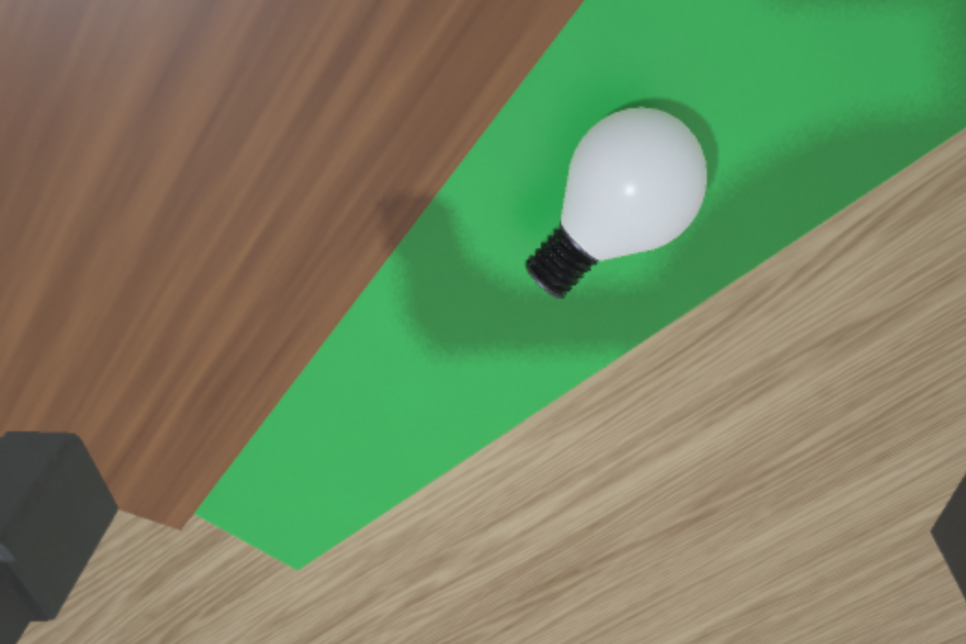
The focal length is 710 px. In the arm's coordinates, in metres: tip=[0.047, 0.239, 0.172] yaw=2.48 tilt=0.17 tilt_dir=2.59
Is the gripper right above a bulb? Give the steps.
Bulb: pixel (621, 195)
Spot straight below the gripper: (454, 146)
Gap right in the image: about 0.033 m
Gap up in the image: about -0.001 m
Image right, in the arm's axes = (cos(yaw), sin(yaw)) = (cos(2.48), sin(2.48)) = (-0.789, 0.614)
Image up, in the arm's axes = (-sin(yaw), cos(yaw)) = (-0.614, -0.789)
Move = gap right * image right + gap up * image up = 0.033 * (-0.789, 0.614) + (-0.001) * (-0.614, -0.789) = (-0.025, 0.021) m
Target = tip + move = (0.047, 0.239) + (-0.025, 0.021) = (0.022, 0.260) m
Length of the move = sqrt((-0.025)^2 + 0.021^2) = 0.033 m
Lined up (within 0.02 m)? 0.033 >= 0.02, so no
